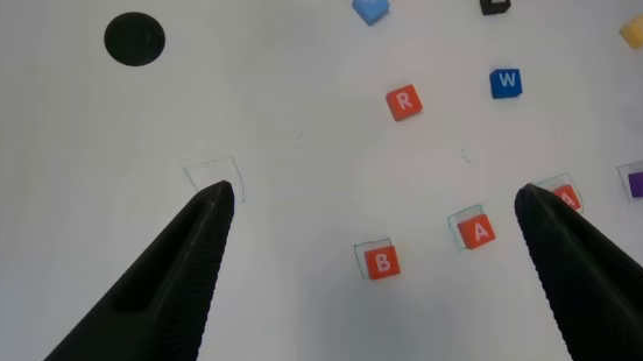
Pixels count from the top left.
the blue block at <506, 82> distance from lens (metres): 0.426
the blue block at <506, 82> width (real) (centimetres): 3.4
